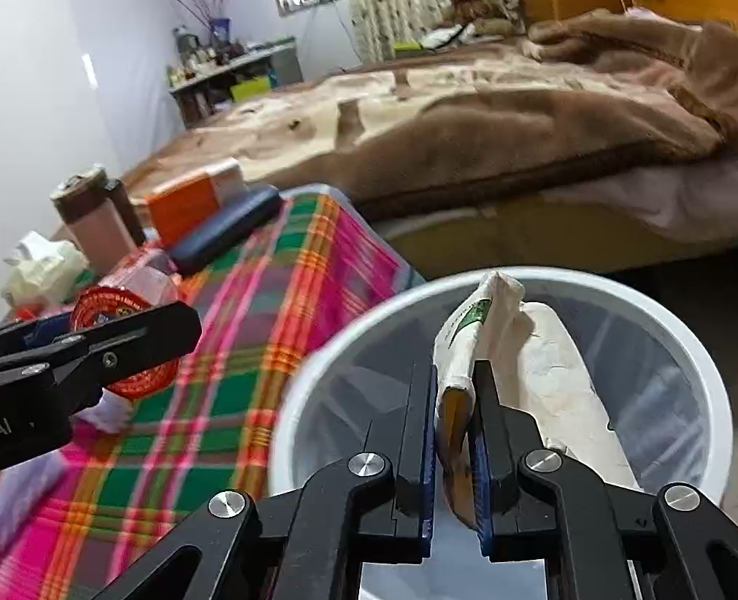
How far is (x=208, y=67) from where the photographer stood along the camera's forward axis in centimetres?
234.5

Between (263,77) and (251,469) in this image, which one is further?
(263,77)

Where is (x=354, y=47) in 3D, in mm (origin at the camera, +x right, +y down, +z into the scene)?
(-139, -1547, 2482)

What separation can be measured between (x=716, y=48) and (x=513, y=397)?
2.791ft

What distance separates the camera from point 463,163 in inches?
25.26

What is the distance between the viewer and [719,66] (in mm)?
536

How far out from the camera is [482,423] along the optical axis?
0.090m

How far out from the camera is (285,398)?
27.7cm

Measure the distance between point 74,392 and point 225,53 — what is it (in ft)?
9.253

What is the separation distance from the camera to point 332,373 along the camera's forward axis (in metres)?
0.280

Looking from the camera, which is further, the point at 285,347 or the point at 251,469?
the point at 285,347

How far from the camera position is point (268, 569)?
68 mm

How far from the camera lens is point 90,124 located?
1719 millimetres

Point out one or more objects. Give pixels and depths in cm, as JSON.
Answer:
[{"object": "bed", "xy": [491, 124], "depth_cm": 63.6}]

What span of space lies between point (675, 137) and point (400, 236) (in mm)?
443

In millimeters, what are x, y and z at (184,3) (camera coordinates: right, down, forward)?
(-1309, -1874, 2306)

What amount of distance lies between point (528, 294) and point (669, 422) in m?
0.129

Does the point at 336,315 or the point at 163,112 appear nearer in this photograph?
the point at 336,315
